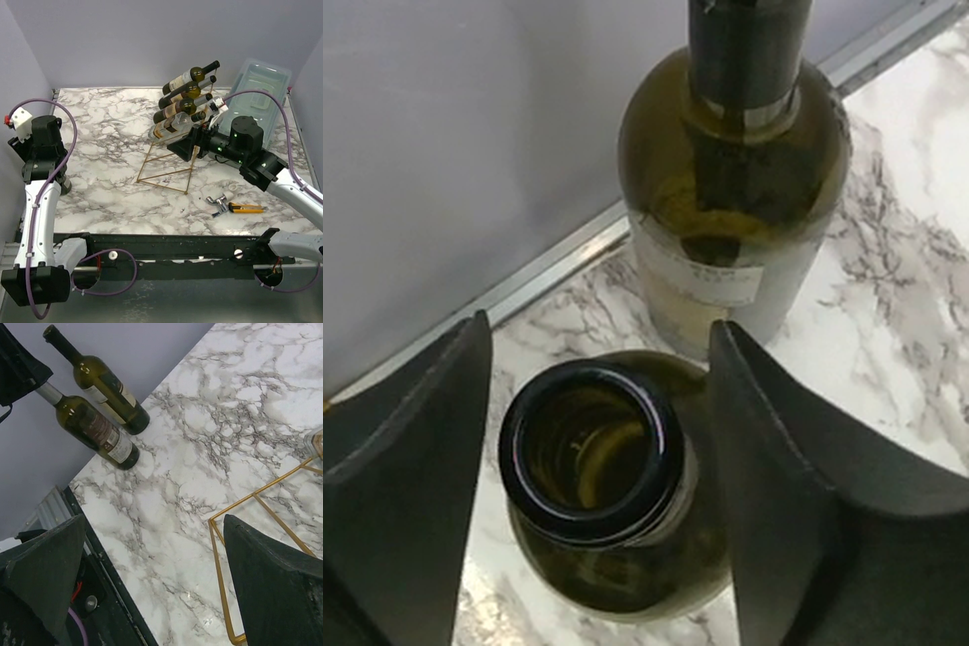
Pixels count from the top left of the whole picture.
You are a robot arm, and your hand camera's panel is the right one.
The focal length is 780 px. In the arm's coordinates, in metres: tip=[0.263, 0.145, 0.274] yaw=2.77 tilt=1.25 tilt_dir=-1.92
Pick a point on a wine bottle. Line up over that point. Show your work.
Wine bottle: at (589, 452)
Going straight down, the gripper lands at: (646, 465)
Gap right in the picture: about 0.001 m
Gap up in the picture: about -0.023 m
Picture right, in the arm's axes = (cos(yaw), sin(yaw)) = (cos(2.77), sin(2.77)) = (-0.932, 0.363)
Picture up, in the arm's axes = (-sin(yaw), cos(yaw)) = (-0.363, -0.932)
Move = gap right * picture right + gap up * picture up = 0.001 * (-0.932, 0.363) + (-0.023) * (-0.363, -0.932) = (0.007, 0.022) m
Target = tip + move = (0.263, 0.145) + (0.007, 0.022) = (0.270, 0.167) m
Distance to move = sqrt(0.007^2 + 0.022^2) = 0.023 m
Lined up before moving (within 0.02 m)? 0.023 >= 0.02, so no
